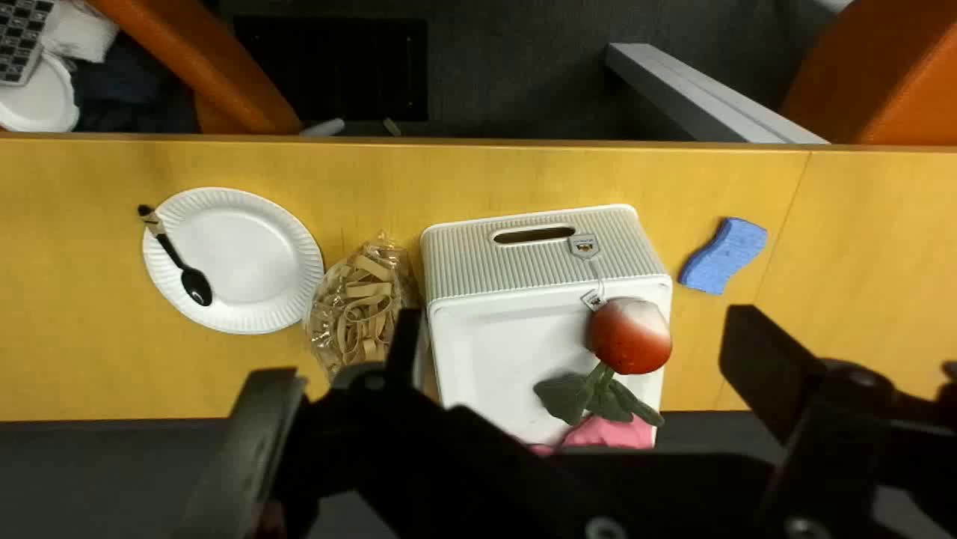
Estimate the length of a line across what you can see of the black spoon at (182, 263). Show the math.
True span ≈ 14.9 cm
Endpoints: (146, 205), (208, 305)
Span in pixels = sqrt((208 - 146)^2 + (305 - 205)^2) = 118 px
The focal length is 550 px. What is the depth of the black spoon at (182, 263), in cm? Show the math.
Depth = focal length * true span / span in pixels = 550 * 14.9 / 118 = 69.4 cm
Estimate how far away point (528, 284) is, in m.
0.595
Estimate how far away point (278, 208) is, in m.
0.674
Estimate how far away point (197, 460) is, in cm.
85.1
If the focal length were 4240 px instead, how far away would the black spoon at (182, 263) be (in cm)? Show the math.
Depth = focal length * true span / span in pixels = 4240 * 14.9 / 118 = 535.4 cm
